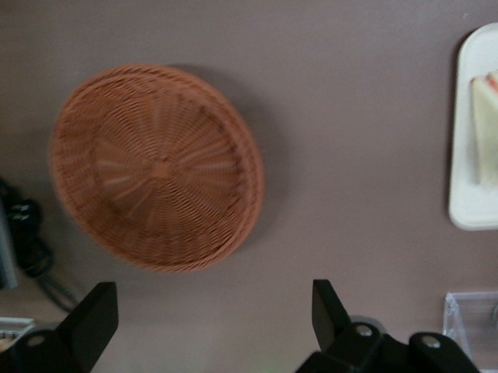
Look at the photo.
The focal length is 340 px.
Is the basket at [157, 163] too wide to go between the gripper's fingers at their full opening of 6.4 inches? Answer yes or no.
Yes.
Which way, right or left, should the basket at [157, 163] be shifted to be centred horizontally in the image?
right
